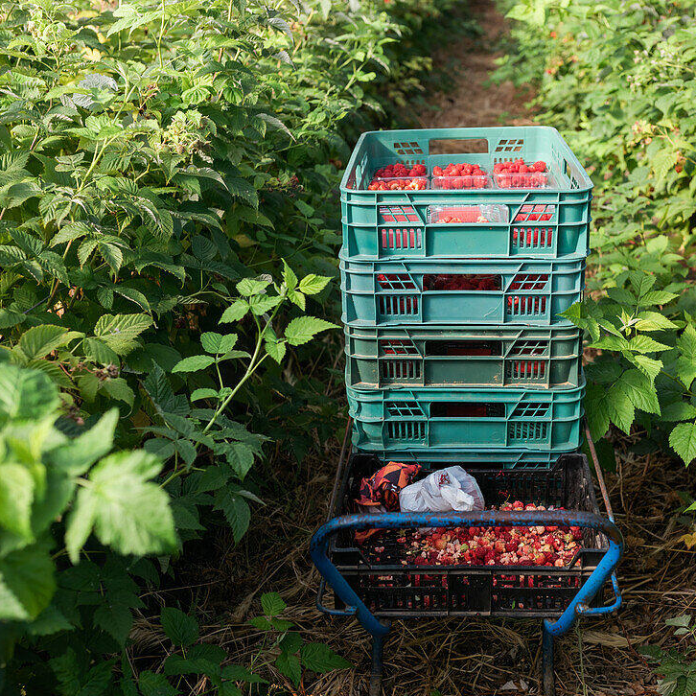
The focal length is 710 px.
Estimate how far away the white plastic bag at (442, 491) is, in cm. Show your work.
Edges: (399, 496), (482, 494)
True span ≈ 27.3 cm
Apparent span = √((482 − 399)² + (496 − 494)²) = 83 px
Distance from the camera = focal length × true span ÷ apparent span = 710 × 27.3 ÷ 83 = 233.5 cm
